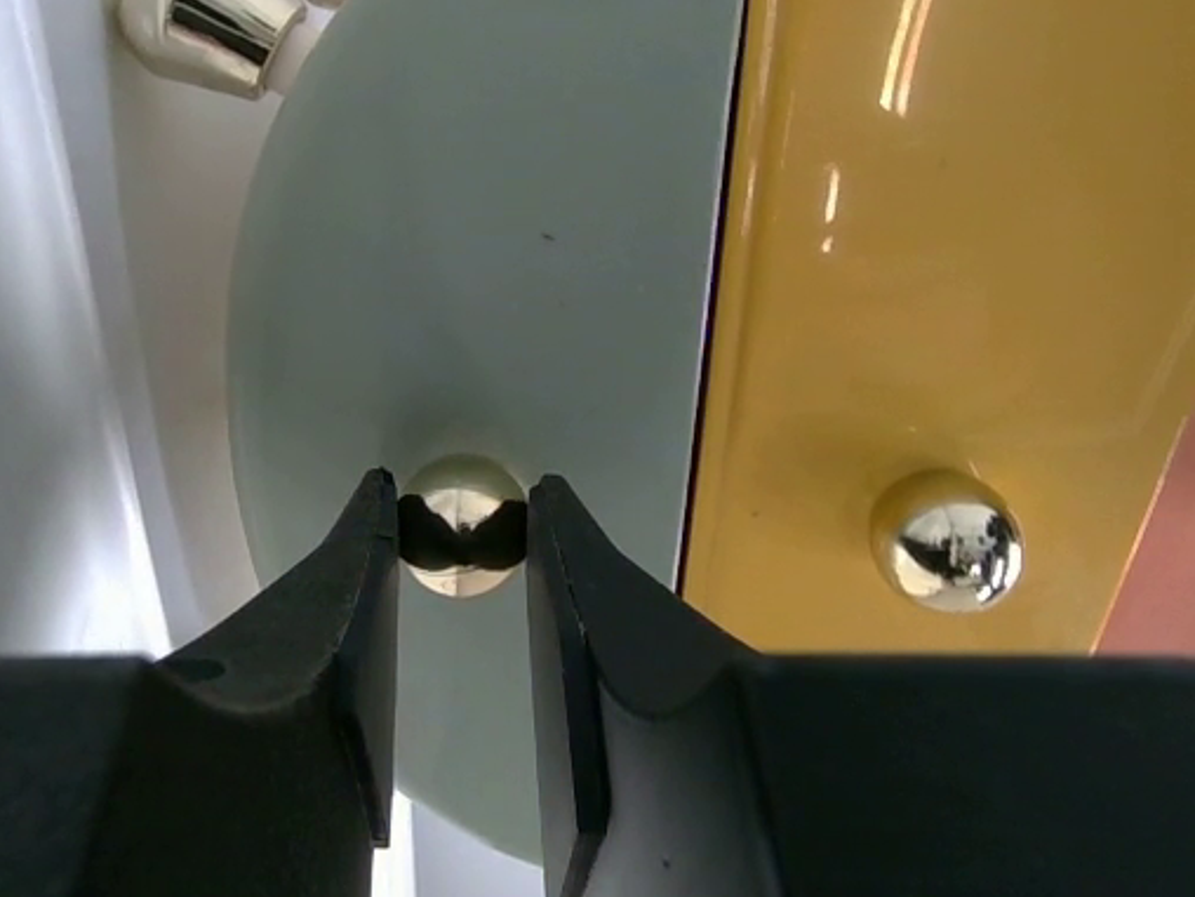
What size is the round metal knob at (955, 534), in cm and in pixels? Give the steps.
Actual size ≈ 2.1 cm
Endpoints: (900, 590), (995, 495)
Size in pixels = √((995 − 900)² + (590 − 495)²) = 134 px
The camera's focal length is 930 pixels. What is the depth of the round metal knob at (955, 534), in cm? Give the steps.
Depth = focal length × actual size / size in pixels = 930 × 2.1 / 134 = 14.6 cm
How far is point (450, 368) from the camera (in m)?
0.150
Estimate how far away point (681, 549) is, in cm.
16.1
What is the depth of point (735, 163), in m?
0.134
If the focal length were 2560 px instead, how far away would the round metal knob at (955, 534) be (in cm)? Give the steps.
Depth = focal length × actual size / size in pixels = 2560 × 2.1 / 134 = 40.1 cm
